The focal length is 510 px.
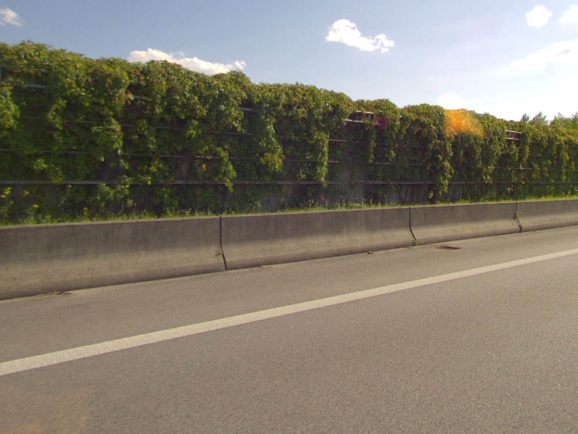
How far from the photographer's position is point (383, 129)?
13328 millimetres

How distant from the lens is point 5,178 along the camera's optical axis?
27.0ft

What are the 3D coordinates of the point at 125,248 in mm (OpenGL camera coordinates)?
(-2387, -440, -7633)

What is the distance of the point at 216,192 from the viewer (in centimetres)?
1069

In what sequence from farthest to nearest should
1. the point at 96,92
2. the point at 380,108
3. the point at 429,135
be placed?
the point at 429,135 > the point at 380,108 > the point at 96,92

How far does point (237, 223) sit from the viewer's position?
8.79 metres

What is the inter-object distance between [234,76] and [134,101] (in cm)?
224

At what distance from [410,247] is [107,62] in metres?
7.07

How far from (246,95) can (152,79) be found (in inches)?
80.3

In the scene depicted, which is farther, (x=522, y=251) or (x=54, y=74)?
(x=522, y=251)

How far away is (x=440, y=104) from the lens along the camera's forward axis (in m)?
15.0

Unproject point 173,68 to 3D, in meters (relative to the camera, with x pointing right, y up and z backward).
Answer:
(-2.23, 2.78, -9.79)

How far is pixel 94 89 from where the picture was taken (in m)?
8.61

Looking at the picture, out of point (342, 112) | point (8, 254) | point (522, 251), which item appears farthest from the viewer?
point (342, 112)

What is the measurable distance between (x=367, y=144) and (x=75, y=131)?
23.3 ft

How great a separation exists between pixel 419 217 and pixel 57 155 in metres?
7.69

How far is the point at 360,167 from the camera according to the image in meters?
13.3

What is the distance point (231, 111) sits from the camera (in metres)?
10.2

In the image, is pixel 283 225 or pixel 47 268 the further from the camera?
pixel 283 225

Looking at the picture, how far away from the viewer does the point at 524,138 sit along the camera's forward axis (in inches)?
699

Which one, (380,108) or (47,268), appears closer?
(47,268)

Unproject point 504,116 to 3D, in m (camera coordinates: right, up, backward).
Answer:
(7.70, 3.42, -17.47)

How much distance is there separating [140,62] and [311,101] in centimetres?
395
